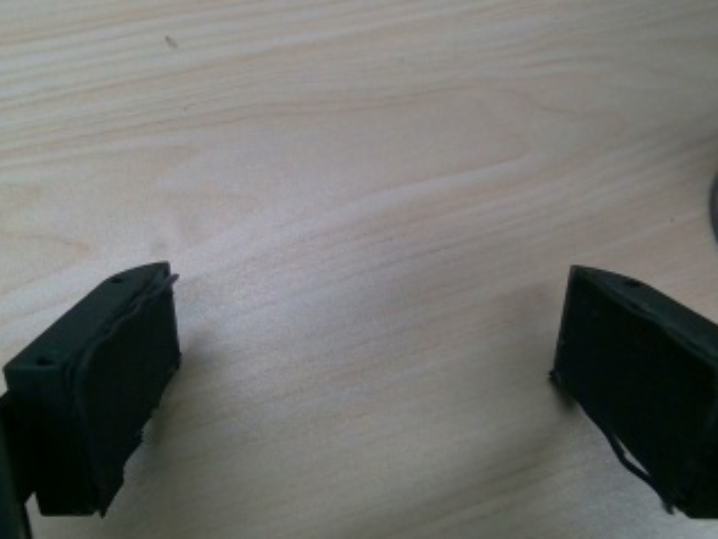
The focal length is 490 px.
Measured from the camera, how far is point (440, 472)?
97 mm

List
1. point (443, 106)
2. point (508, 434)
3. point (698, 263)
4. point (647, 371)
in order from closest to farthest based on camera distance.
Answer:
point (647, 371), point (508, 434), point (698, 263), point (443, 106)

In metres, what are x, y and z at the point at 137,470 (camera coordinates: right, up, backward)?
(-0.044, -0.040, -0.093)

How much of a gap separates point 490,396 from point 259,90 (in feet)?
0.349

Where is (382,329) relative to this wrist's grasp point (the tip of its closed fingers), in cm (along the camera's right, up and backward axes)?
(0.3, -0.6, 0.3)

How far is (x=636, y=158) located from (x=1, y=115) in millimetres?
181

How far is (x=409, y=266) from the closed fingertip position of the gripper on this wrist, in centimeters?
1.4

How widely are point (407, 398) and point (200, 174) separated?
0.257ft

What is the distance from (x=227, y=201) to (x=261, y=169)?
0.043ft

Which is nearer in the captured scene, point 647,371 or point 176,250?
point 647,371

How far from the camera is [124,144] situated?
0.431 feet

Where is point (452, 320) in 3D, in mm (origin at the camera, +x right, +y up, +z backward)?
(21, -12, -113)

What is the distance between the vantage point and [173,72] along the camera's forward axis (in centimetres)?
14.6

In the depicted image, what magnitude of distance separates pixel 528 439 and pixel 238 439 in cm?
5.9

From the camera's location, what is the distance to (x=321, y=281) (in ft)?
0.379

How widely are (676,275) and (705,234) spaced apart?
16 millimetres

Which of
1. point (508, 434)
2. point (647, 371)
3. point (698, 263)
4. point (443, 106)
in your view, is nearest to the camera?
point (647, 371)

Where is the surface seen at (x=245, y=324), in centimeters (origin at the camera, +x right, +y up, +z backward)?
(-2.6, -1.2, -10.9)

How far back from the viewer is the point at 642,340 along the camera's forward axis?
0.078m

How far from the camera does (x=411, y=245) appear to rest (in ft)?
0.400

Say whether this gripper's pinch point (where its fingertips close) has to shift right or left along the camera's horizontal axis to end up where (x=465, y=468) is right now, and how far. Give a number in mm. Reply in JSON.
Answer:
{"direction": "right", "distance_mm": 19}

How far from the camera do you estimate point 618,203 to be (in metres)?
0.132

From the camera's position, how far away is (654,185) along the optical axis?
0.136 metres

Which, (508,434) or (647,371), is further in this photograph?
(508,434)

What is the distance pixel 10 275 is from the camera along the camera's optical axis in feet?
0.361

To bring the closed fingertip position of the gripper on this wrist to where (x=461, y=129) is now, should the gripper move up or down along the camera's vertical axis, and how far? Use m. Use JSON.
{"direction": "up", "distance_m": 0.048}
